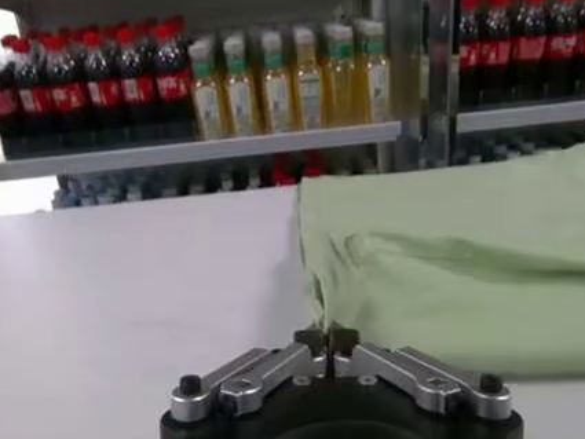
The spot at (582, 314) — depth? Round it. Answer in a sentence. -> The spot at (582, 314) has a depth from the camera of 25 cm.
Work out how much farther the spot at (247, 110) lies from the camera than the spot at (438, 259) does. Round it. Answer in a sentence. -> Depth-wise, the spot at (247, 110) exceeds the spot at (438, 259) by 66 cm.
Which object, the spot at (160, 377) or the spot at (36, 171), has more distance to the camera? Answer in a sentence. -> Depth comparison of the spot at (160, 377) and the spot at (36, 171): the farther is the spot at (36, 171).
Estimate the distance between the camera and the spot at (181, 362). Round it. Answer in a sentence. -> In this image, the depth of the spot at (181, 362) is roughly 25 cm.
Now find how far the spot at (486, 225) is from the spot at (36, 171). Round it. Answer in a sentence. -> The estimated distance from the spot at (486, 225) to the spot at (36, 171) is 94 cm.
Work out how far the spot at (486, 225) is from the camera's viewpoint. Round it. Answer in a sentence. -> The camera is separated from the spot at (486, 225) by 35 cm.
Taking depth into account, what's the distance between the spot at (582, 314) and the spot at (247, 110)? Round it. Answer in a sentence. -> The Euclidean distance from the spot at (582, 314) to the spot at (247, 110) measures 80 cm.
Between the spot at (438, 259) and the spot at (160, 377), how far is it? Round it. Answer in a sentence. -> The real-world distance between the spot at (160, 377) and the spot at (438, 259) is approximately 19 cm.
